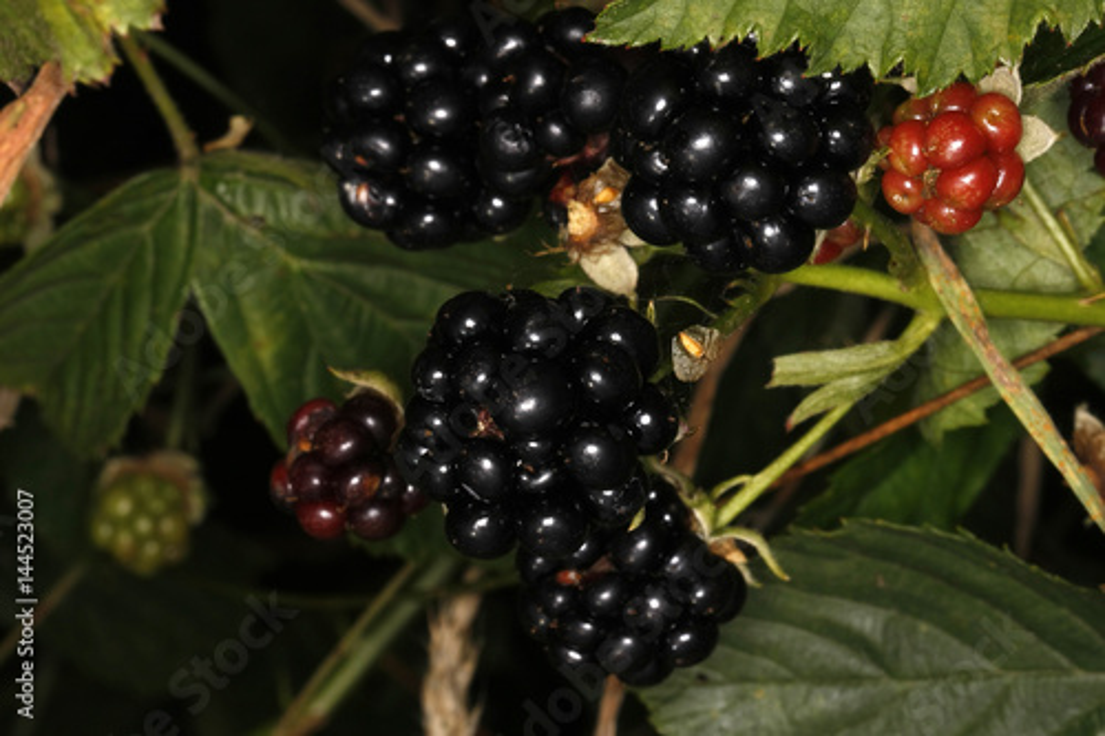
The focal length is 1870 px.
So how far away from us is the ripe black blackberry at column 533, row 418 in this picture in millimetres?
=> About 133 mm.
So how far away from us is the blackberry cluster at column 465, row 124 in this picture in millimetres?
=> About 151 mm.
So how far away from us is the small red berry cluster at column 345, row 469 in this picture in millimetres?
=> About 153 mm.
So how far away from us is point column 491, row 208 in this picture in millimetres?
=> About 154 mm.
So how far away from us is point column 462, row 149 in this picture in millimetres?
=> About 153 mm.
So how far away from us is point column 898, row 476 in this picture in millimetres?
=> About 180 mm.
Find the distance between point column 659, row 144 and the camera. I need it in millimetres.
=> About 136 mm.
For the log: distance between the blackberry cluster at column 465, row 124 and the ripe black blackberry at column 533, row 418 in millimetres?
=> About 30 mm.
